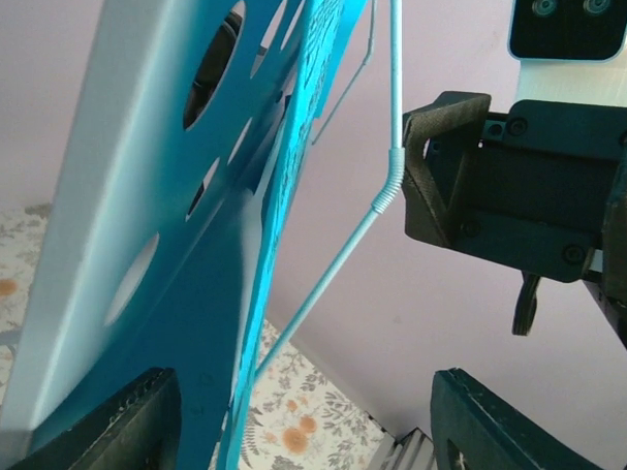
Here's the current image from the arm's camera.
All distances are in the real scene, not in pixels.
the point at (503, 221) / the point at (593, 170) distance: 3.7 cm
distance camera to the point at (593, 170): 17.2 cm
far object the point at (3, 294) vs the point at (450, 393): the point at (3, 294)
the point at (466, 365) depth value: 74.4 cm
